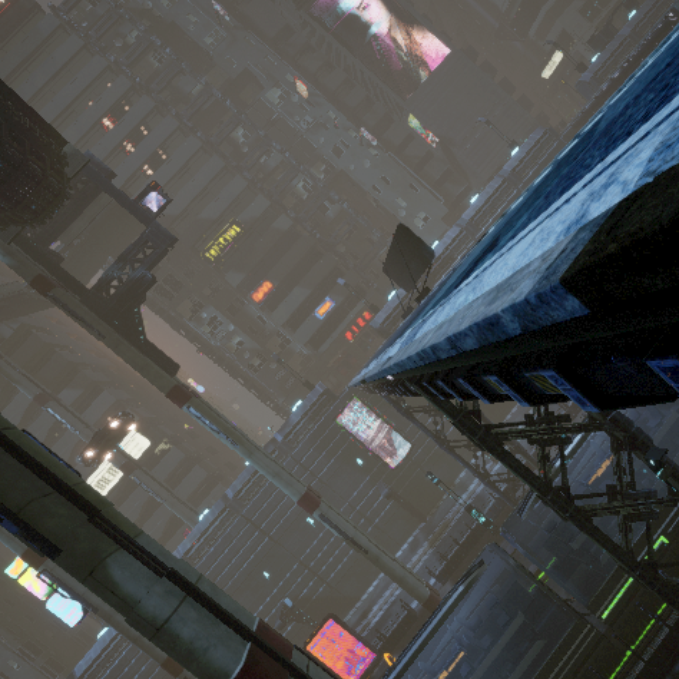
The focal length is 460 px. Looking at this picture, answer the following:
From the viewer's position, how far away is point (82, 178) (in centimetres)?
3091

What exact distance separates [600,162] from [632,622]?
1670 cm

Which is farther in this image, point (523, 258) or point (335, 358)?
point (335, 358)

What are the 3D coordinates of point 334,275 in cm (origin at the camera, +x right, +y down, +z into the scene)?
(-27, -649, 4908)

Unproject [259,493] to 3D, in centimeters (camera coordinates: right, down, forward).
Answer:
(-625, 1251, 3683)

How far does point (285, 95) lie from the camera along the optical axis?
54292mm

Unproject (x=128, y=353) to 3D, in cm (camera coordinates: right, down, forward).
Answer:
(-1100, 85, 2552)

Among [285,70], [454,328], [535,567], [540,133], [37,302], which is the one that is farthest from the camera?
[285,70]

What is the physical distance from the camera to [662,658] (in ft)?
37.7

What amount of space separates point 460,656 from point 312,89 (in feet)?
184

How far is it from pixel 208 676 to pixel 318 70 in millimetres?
60649

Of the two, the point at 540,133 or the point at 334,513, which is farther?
the point at 540,133

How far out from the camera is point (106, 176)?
98.6ft

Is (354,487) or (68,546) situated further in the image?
(354,487)

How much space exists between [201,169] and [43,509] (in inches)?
1810

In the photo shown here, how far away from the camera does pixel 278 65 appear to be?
5452cm

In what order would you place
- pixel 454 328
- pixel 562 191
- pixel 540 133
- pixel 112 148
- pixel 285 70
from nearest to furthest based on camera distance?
pixel 454 328 → pixel 562 191 → pixel 540 133 → pixel 112 148 → pixel 285 70

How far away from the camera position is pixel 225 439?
2465 centimetres

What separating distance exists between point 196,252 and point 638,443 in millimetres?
47551

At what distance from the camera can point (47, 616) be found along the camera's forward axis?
55.8 m

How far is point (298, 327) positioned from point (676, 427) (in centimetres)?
3677

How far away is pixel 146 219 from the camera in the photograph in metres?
27.6

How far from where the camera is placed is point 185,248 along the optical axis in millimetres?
52127
